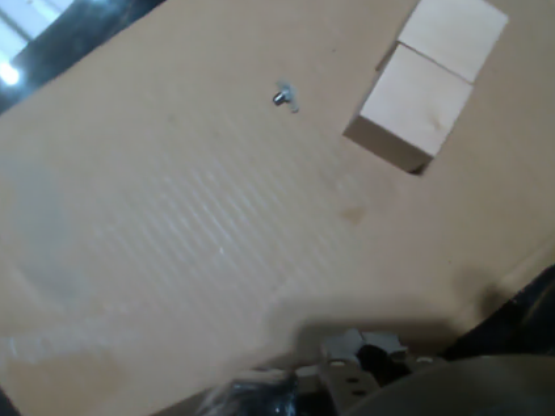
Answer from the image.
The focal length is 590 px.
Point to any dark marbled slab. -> No dark marbled slab in this image
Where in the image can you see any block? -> x=425, y=75
